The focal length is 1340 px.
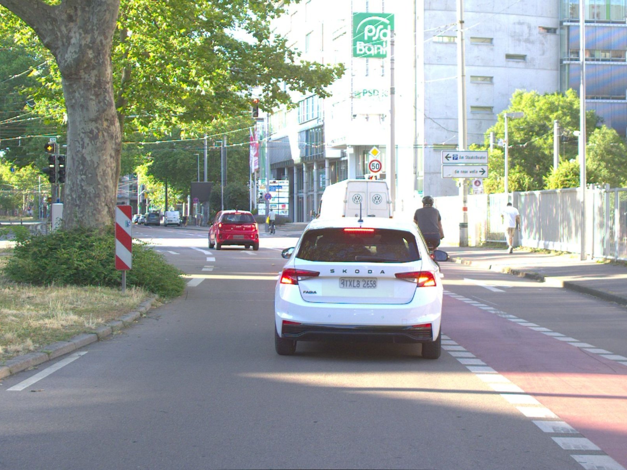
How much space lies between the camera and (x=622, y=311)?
21650mm

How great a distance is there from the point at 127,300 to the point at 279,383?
7999 mm

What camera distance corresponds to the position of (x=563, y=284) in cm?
2880

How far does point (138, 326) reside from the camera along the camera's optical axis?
54.9 feet

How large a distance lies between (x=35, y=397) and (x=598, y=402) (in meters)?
4.53

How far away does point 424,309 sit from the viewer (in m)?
12.9

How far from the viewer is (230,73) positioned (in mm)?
28705

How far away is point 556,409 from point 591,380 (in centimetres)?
202

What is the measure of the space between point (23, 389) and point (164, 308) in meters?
8.69

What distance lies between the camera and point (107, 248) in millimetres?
22506

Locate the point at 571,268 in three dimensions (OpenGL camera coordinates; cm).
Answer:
(643, -82, -3343)

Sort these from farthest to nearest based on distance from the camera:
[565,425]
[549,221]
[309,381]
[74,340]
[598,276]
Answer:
[549,221]
[598,276]
[74,340]
[309,381]
[565,425]

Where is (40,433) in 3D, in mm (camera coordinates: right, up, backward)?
(-1811, -1309, -8928)

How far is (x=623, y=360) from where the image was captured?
14446 mm

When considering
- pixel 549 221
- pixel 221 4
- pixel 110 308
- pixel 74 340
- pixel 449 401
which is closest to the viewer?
pixel 449 401

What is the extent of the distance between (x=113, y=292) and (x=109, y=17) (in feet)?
17.4

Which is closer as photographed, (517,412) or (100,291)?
(517,412)

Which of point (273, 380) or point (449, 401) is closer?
point (449, 401)

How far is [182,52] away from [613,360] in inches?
718

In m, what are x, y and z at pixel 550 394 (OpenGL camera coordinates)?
(2.01, -1.34, -11.39)

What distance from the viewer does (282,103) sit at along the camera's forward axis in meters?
32.8

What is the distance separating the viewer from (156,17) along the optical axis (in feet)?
101

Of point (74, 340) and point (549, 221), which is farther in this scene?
point (549, 221)
